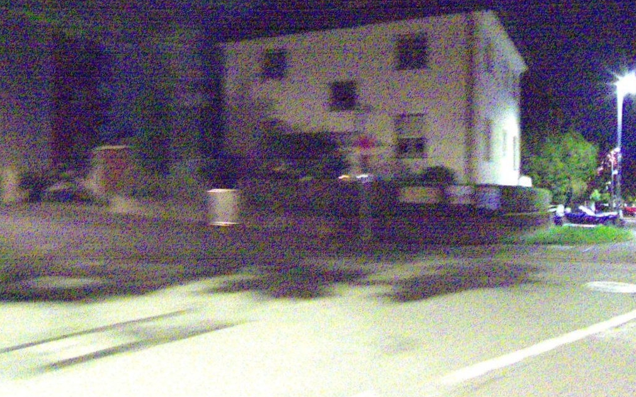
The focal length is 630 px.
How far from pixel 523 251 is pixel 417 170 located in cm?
641

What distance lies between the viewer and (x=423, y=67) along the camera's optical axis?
21.7 meters

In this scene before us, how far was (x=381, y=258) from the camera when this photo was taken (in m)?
13.0

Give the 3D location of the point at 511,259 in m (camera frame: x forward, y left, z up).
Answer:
(14.33, -4.10, -1.26)

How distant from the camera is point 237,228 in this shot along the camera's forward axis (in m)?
19.0

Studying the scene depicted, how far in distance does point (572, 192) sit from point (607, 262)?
70.5ft

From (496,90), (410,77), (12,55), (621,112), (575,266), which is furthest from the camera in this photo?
(12,55)

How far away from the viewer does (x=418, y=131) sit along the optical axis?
72.2 feet

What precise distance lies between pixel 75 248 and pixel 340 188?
8.31 meters

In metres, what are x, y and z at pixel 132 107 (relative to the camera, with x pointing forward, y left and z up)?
(21.76, 6.67, 3.16)

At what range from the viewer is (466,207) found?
1839 cm

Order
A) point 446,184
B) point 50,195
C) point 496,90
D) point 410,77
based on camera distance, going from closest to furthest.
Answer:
1. point 446,184
2. point 410,77
3. point 496,90
4. point 50,195

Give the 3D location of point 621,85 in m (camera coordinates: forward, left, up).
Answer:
(28.08, -12.49, 4.58)

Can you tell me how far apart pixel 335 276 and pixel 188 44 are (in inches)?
166

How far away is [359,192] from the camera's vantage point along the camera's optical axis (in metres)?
18.0

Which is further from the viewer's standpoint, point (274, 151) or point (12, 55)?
point (12, 55)

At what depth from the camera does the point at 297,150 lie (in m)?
19.6

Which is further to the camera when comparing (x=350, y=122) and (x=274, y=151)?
(x=350, y=122)

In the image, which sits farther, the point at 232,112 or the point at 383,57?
the point at 232,112

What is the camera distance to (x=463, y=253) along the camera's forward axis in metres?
15.3

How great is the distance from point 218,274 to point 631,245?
14.1 meters

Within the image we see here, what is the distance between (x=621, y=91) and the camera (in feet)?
91.8

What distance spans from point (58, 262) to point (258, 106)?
50.8 feet
